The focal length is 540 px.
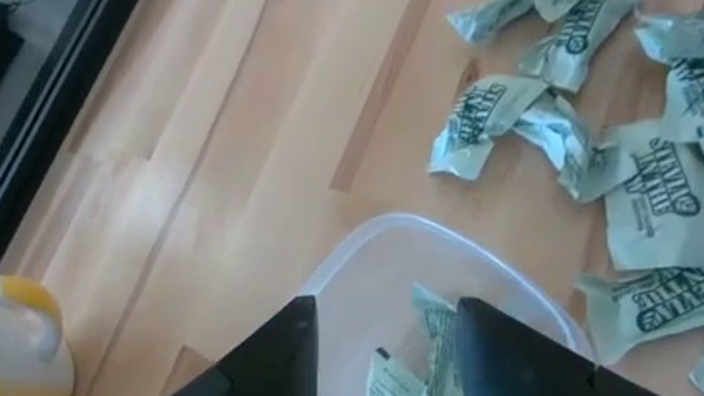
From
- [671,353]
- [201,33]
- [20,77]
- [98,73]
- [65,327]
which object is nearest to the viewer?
[671,353]

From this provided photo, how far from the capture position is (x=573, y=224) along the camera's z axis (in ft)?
0.658

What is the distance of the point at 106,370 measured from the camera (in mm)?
276

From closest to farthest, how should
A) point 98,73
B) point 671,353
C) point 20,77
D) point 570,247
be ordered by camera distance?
point 671,353 → point 570,247 → point 98,73 → point 20,77

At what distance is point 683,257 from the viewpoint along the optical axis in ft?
0.556

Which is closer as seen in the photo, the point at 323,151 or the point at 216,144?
the point at 323,151

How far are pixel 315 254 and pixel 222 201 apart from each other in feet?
0.227

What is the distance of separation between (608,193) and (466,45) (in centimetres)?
10.0

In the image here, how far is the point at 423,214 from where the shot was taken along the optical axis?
0.755 ft

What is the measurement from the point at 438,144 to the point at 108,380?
206mm

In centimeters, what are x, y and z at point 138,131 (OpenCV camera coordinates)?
(-13.6, -4.2, 34.0)

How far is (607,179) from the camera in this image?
192 millimetres

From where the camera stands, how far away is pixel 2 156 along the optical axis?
2.079 meters

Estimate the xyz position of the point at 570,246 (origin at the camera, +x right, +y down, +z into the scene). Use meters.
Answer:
(0.080, 0.018, 0.198)

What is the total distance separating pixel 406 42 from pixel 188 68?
149 millimetres

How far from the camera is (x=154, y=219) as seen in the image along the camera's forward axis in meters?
0.303

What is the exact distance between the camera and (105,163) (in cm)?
34.4

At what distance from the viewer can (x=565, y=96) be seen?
22.2 cm

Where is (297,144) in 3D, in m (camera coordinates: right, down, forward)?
(-0.028, -0.027, 0.277)

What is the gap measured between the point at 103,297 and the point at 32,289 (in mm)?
69

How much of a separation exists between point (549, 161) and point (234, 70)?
0.193 metres

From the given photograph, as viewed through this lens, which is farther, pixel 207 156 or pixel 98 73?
pixel 98 73

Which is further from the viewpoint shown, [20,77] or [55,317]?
[20,77]
